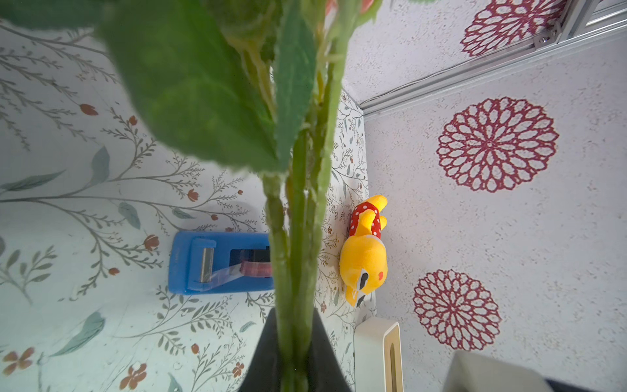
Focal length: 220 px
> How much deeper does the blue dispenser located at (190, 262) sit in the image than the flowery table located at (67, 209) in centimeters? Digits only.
3.9
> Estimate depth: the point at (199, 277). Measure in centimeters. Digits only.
17.8
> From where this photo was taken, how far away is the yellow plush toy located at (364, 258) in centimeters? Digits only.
38.5
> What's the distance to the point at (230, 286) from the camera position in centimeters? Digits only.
19.7
